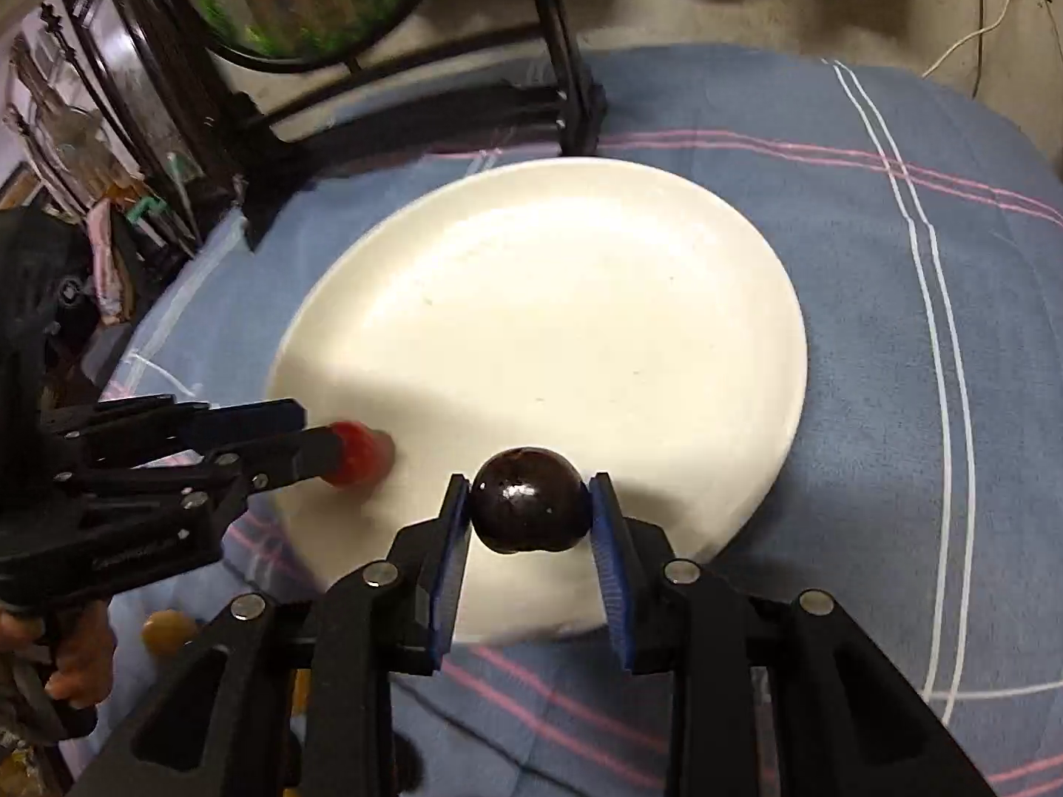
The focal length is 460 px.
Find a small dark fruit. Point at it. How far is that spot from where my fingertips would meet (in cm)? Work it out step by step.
Where the fingertips would meet: pixel (537, 498), depth ≈ 12.9 cm
Small dark fruit: pixel (528, 502), depth ≈ 10.6 cm
Forward = object depth − fingertip depth = 10.6 − 12.9 = -2.3 cm
Right of the fingertips ≈ -0.2 cm
Down from the fingertips ≈ -0.6 cm
Total distance = √(forward² + right² + down²) = √((-2.3)² + (-0.2)² + (-0.6)²) = 2.4 cm
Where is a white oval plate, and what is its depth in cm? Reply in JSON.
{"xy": [598, 311], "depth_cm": 21.5}
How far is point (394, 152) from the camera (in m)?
0.391
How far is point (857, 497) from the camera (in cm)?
13.5
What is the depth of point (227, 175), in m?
1.131
